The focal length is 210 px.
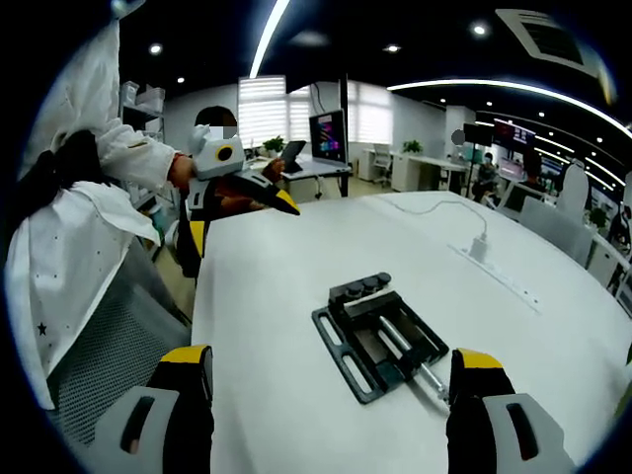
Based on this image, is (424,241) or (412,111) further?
(412,111)

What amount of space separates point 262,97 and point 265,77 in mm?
491

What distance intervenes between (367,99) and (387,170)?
195.9 centimetres

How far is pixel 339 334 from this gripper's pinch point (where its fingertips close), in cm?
14.2

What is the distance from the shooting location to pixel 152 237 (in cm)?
20.5

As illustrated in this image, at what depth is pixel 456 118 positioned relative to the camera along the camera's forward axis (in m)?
3.713

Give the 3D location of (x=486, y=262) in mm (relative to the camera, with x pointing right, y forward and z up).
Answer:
(397, 405, -27)

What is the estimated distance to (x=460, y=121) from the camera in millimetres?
3665

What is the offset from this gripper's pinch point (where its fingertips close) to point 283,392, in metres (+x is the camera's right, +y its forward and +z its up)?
(-0.049, 0.064, -0.093)

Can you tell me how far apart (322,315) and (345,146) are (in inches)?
26.10

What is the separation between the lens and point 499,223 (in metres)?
0.637

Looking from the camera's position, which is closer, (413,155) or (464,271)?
(464,271)

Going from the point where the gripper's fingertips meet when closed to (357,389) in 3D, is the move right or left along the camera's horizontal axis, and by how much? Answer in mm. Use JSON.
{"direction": "right", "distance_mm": 32}

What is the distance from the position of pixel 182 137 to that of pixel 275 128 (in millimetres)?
1972

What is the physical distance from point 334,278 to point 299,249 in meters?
0.127

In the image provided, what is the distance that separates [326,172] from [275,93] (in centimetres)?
413.9

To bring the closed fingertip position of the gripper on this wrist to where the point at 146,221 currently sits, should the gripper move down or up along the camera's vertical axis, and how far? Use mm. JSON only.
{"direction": "up", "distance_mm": 102}

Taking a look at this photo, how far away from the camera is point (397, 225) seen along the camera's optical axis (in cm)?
56.8

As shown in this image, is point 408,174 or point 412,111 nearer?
point 408,174

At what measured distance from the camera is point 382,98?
3945 mm

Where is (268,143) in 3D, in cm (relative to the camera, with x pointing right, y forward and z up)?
(-81.8, 268.0, 155.6)

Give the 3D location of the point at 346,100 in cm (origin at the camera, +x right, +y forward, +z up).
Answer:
(9.4, 74.2, 66.0)

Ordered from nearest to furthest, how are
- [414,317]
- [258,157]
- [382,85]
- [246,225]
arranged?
1. [414,317]
2. [246,225]
3. [258,157]
4. [382,85]

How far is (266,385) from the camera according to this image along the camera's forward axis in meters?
0.195

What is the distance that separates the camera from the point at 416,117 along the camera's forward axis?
4.362 meters

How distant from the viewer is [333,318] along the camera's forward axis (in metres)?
0.277

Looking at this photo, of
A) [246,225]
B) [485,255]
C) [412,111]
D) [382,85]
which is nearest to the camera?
[485,255]
